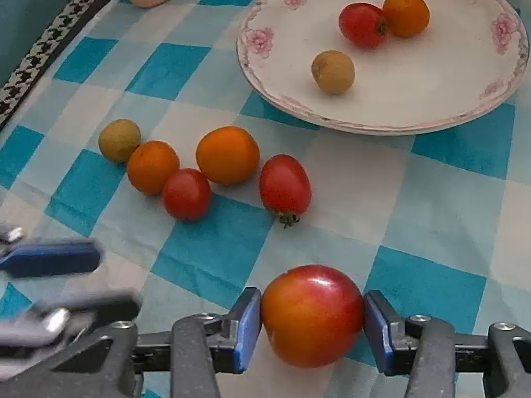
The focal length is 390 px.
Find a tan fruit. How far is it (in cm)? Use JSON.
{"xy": [333, 71], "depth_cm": 21.1}
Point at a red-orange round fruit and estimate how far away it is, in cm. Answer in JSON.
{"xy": [312, 317], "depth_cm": 12.5}
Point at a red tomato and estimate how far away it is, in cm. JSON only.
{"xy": [362, 25], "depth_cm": 22.3}
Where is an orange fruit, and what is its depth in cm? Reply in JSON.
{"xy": [406, 14], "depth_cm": 22.5}
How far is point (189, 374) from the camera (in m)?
0.069
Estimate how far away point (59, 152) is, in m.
0.255
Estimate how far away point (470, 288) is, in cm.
17.1
